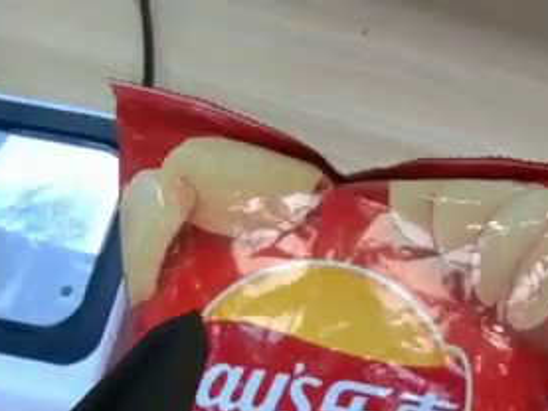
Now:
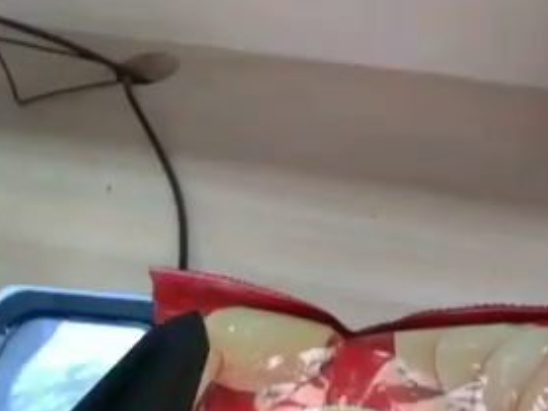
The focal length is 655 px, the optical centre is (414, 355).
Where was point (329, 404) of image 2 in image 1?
[315, 256]
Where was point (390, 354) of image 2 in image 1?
[384, 206]
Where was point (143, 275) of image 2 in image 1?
[101, 84]
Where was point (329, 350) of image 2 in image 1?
[316, 196]
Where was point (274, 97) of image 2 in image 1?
out of view
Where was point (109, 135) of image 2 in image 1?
out of view
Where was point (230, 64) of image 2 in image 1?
out of view
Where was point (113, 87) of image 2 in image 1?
out of view
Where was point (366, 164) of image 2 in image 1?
out of view
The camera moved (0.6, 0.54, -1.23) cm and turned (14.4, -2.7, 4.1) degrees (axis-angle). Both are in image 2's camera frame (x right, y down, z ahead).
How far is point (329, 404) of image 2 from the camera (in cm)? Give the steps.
Same point in image 1: (315, 256)
Lens distortion: small
With the camera's turn undone = (315, 256) rotated by (-14.4, 2.7, -4.1) degrees = (346, 428)
Disparity in y = 428 - 404 = 24 px
Pixels from centre = 428 - 355 = 73 px
Depth = (focal length * move down - pixels from centre * move ahead) / disparity = (655 * 0.54 - 73 * (-1.23)) / 24 = (353.7 - (-89.79)) / 24 = 443.49 / 24 = 18.5 cm
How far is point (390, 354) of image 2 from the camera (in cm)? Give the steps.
Same point in image 1: (384, 206)
Lens distortion: small
With the camera's turn undone = (384, 206) rotated by (-14.4, 2.7, -4.1) degrees = (411, 374)
Disparity in x = 411 - 390 = 21 px
Pixels from centre = 411 - 414 = -3 px
Depth = (focal length * move right - pixels from centre * move ahead) / disparity = (655 * 0.6 - (-3) * (-1.23)) / 21 = (393 - 3.69) / 21 = 389.31 / 21 = 18.5 cm
